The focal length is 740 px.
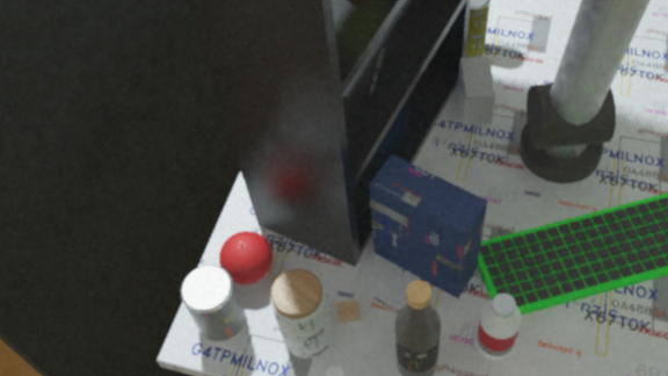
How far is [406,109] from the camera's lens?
132.6 cm

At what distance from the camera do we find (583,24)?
95.2 cm

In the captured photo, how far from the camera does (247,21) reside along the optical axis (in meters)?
0.806

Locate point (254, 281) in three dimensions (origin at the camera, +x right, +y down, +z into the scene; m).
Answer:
(-0.121, 0.142, 1.140)

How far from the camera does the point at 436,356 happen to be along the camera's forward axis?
1.021 meters

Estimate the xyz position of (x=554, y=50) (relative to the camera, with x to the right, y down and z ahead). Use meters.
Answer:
(0.422, -0.262, 1.400)

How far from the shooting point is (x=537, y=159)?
122.1cm

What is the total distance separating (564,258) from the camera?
3.740 feet

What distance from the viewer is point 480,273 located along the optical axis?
1148 millimetres

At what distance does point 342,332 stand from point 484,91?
475 millimetres

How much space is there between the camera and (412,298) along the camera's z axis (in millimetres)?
887

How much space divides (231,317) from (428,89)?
0.554m

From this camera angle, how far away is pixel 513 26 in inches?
56.86

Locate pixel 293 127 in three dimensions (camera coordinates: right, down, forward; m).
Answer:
(-0.050, -0.077, 0.933)
